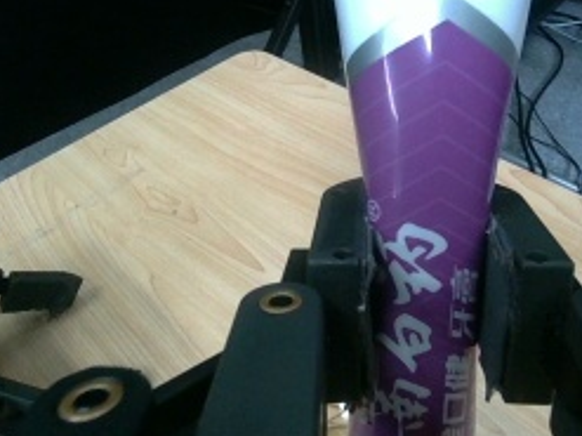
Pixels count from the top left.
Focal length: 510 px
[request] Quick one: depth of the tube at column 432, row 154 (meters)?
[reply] Roughly 0.077m from the viewpoint.
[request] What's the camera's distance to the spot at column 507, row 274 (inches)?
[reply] About 2.9in from the camera.
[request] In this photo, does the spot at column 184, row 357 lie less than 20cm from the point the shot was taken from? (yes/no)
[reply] no
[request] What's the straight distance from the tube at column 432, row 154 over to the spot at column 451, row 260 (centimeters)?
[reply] Around 1.8cm, point to point.
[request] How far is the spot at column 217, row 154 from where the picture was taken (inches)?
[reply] Depth: 17.5in.
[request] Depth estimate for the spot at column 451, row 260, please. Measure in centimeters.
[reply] I'd estimate 8.2cm.
